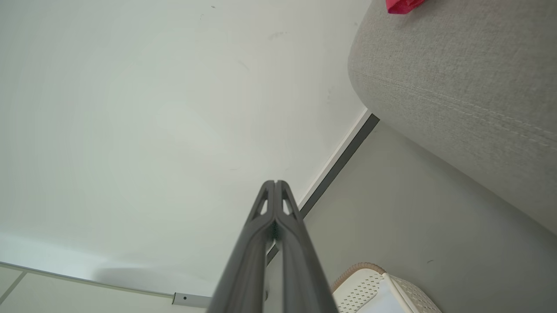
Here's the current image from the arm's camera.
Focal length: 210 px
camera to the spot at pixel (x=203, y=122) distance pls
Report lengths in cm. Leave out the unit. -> 62.7
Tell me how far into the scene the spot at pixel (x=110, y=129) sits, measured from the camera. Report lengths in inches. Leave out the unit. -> 23.6
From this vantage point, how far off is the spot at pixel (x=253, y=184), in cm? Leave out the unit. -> 77.1
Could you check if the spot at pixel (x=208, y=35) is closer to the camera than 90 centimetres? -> Yep
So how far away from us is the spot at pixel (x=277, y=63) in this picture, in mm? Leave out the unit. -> 568
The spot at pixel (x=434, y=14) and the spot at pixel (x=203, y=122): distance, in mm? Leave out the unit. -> 567
